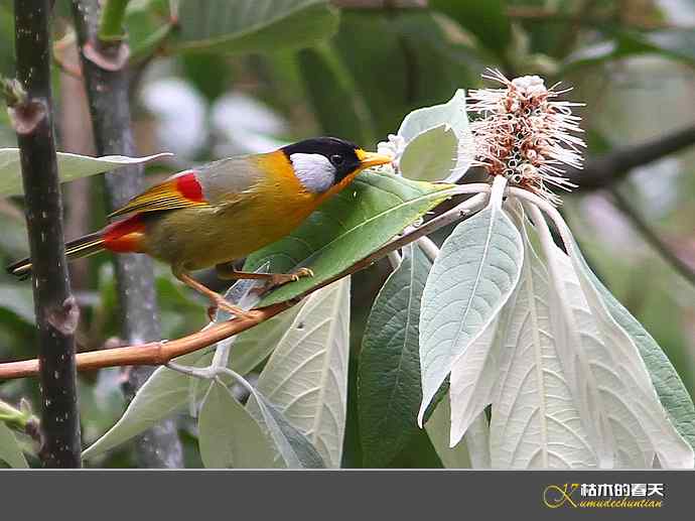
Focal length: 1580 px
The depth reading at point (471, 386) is 562mm.
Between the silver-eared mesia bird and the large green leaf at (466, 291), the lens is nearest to the large green leaf.
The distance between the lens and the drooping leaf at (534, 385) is 578mm.
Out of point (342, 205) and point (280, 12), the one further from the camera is point (280, 12).
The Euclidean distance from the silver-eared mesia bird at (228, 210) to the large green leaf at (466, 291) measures 153mm.
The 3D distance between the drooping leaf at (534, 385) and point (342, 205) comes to 105mm.
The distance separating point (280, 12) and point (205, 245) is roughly 215mm.
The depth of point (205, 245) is 670mm.
